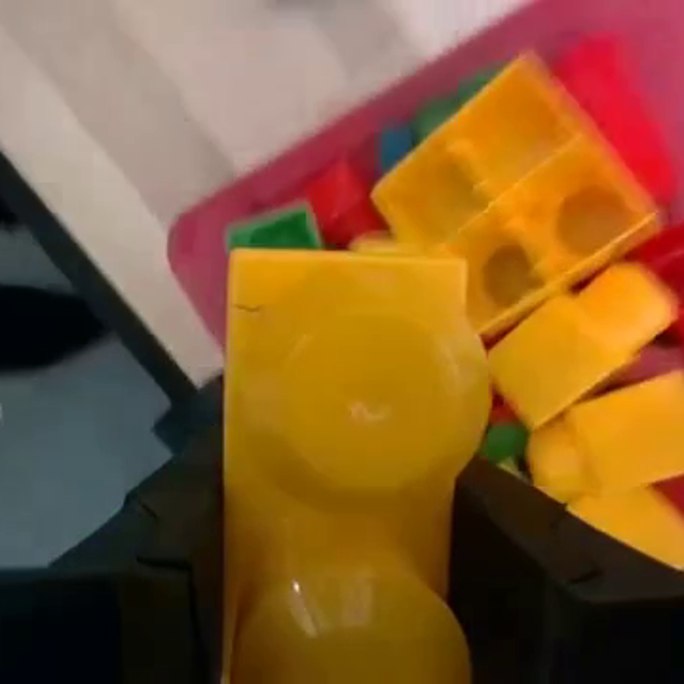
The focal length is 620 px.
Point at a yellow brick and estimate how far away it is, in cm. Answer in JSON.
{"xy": [645, 428], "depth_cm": 19.9}
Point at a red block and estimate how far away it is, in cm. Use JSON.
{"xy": [589, 69], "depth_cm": 20.0}
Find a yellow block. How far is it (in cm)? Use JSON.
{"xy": [637, 515], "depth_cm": 21.5}
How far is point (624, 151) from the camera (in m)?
0.202
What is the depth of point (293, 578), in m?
0.076
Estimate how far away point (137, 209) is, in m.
0.308
